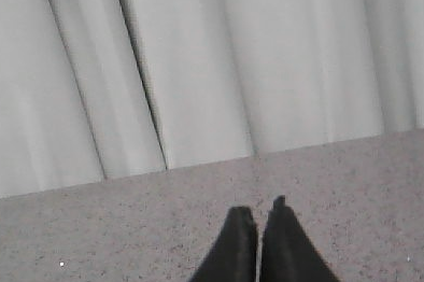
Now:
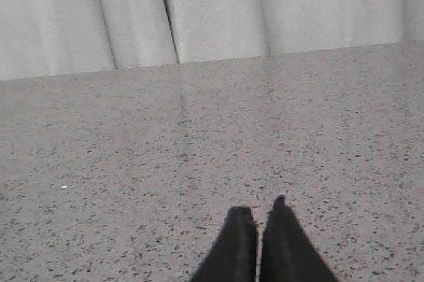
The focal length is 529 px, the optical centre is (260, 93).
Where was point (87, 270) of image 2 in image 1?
out of view
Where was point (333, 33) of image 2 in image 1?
[316, 129]
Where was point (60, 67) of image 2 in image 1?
[50, 182]
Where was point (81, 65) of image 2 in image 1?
[70, 178]
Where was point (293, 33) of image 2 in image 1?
[277, 131]
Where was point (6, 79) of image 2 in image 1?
out of view
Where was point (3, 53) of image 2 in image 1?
out of view
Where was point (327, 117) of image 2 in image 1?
[317, 234]
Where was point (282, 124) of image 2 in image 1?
hidden
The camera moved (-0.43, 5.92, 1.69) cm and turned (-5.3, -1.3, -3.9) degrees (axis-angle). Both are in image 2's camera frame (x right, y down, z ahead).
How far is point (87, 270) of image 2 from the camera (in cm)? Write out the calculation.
In image 1: out of view, so can't triangulate
Estimated depth ≈ 27.3 cm
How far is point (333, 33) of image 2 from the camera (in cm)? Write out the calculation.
In image 1: (316, 129)
Lens distortion: small
Corrected for the turn = (316, 129) rotated by (5.3, 1.3, 3.9) degrees = (327, 84)
Parallax in y = 84 - 33 = 51 px
Pixels from centre = 84 - 93 = -9 px
Depth = (focal length · move down - pixels from centre · move ahead) / parallax = (529 · 5.92 - (-9) · 1.69) / 51 = (3131.68 - (-15.21)) / 51 = 3146.89 / 51 = 61.7 cm
